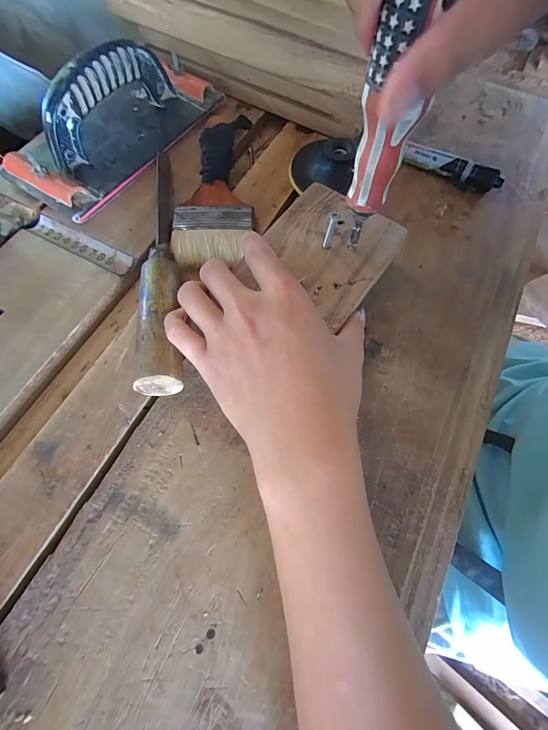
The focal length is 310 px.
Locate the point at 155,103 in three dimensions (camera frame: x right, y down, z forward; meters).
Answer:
(-0.130, -0.285, 0.341)

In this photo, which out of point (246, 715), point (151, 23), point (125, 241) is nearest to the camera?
point (246, 715)

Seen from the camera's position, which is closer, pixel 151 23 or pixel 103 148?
pixel 103 148

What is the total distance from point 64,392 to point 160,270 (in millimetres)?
125

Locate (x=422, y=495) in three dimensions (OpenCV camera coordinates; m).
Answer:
(0.100, 0.088, 0.211)

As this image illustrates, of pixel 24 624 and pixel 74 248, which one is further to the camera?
pixel 74 248

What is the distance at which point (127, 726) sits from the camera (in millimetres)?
166

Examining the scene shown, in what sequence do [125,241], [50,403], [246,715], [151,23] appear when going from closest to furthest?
[246,715]
[50,403]
[125,241]
[151,23]

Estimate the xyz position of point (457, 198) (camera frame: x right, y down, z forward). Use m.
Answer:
(0.184, -0.167, 0.312)

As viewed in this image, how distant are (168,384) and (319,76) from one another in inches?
12.86

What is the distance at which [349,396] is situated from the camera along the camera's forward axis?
0.536 feet

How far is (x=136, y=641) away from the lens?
0.589 feet

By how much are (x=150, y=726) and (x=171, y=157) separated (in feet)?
1.440

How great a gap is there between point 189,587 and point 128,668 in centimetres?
4.8

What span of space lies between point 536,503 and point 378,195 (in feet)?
0.875

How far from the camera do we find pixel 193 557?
7.69 inches

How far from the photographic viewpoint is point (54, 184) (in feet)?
0.933

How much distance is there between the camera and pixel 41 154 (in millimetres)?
302

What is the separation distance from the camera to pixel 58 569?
192mm

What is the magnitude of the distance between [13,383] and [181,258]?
160 millimetres

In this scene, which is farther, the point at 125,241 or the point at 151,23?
the point at 151,23

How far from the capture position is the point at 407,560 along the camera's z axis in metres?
0.197

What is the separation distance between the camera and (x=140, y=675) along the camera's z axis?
17.4 cm
